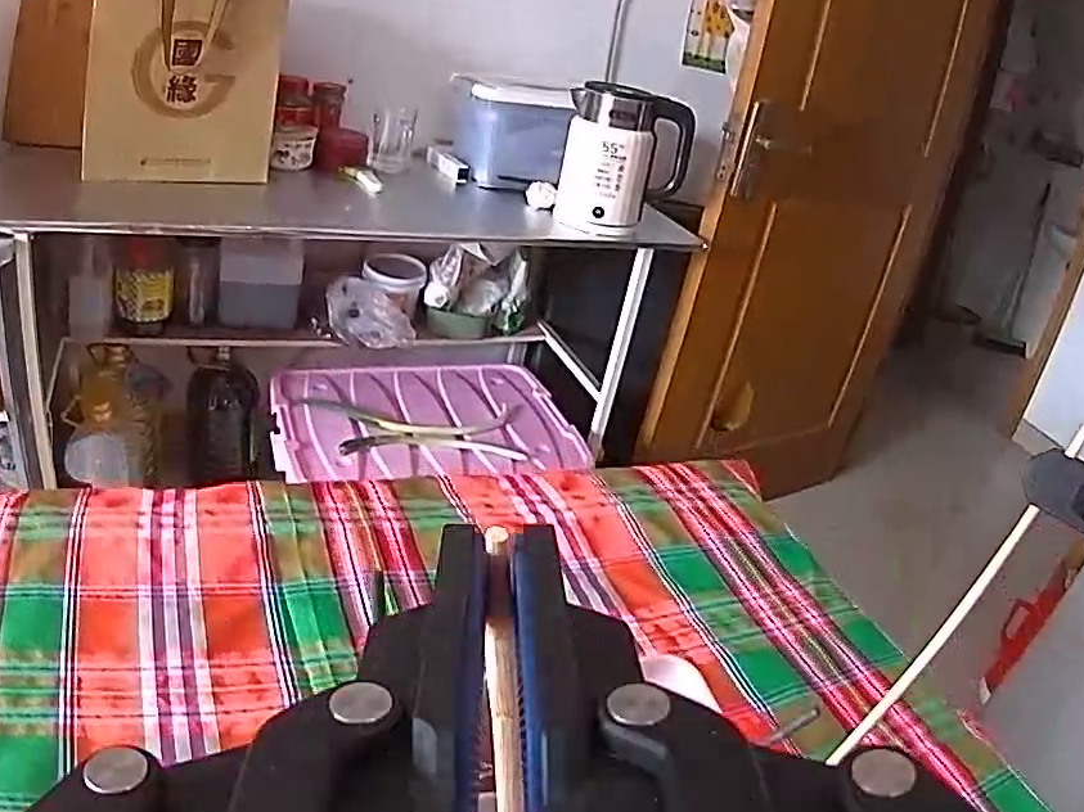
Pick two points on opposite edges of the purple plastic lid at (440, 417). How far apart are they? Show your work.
Actual size ≈ 54.3 cm
Opposite edges: (274, 424), (561, 412)
Size in pixels = √((561 − 274)² + (424 − 412)²) = 287 px
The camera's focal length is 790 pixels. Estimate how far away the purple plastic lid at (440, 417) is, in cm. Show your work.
Depth = focal length × actual size ÷ size in pixels = 790 × 54.3 ÷ 287 = 149.5 cm
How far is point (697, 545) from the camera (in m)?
0.64
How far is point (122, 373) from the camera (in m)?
1.43
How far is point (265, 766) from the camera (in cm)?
6.7
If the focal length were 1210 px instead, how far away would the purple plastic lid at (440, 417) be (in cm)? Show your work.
Depth = focal length × actual size ÷ size in pixels = 1210 × 54.3 ÷ 287 = 228.9 cm
